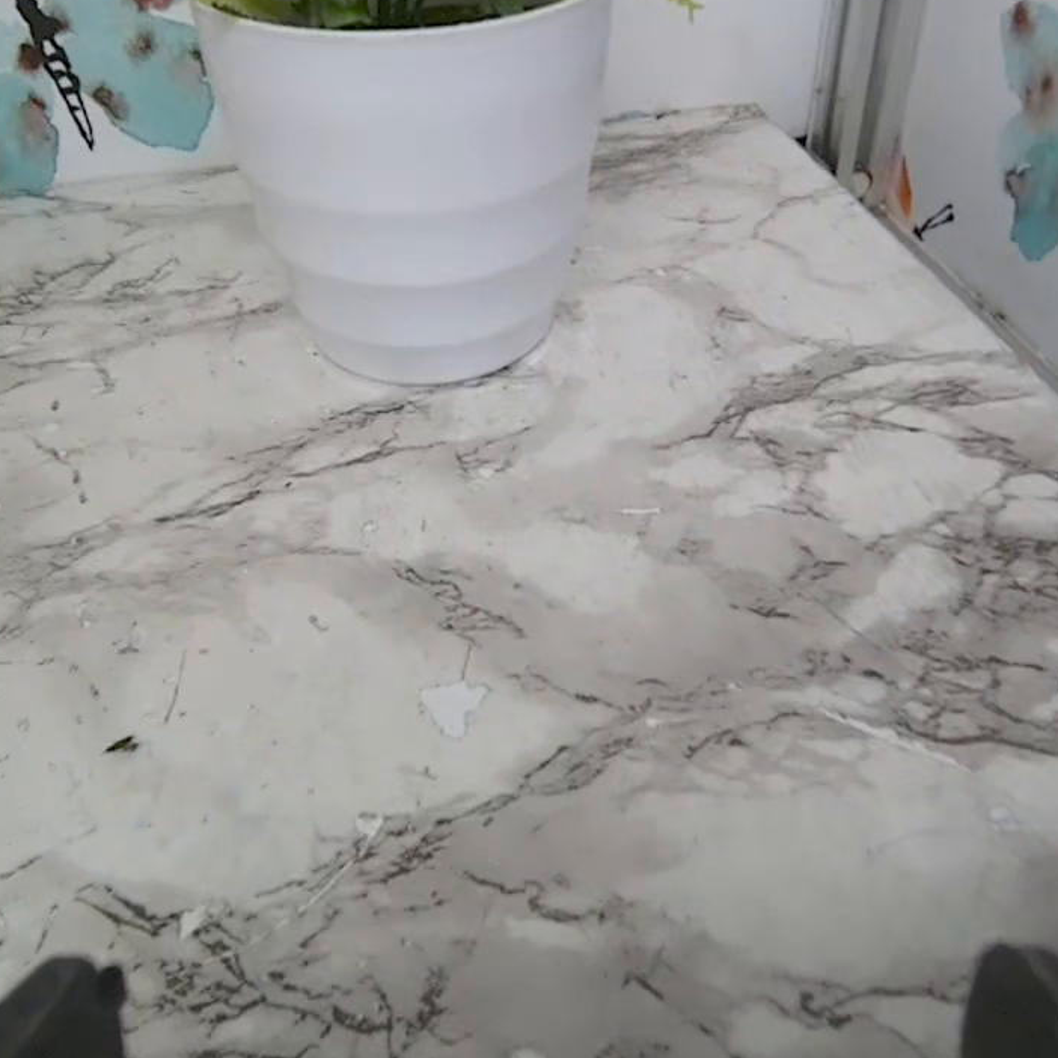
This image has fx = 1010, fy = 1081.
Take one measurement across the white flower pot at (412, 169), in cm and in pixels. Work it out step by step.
Physical size ≈ 10.9 cm
Edge pixels: (406, 30), (432, 383)
Size in pixels = √((432 − 406)² + (383 − 30)²) = 354 px
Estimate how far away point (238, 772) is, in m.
0.231
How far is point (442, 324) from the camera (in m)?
0.321
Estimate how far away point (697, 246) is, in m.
0.412
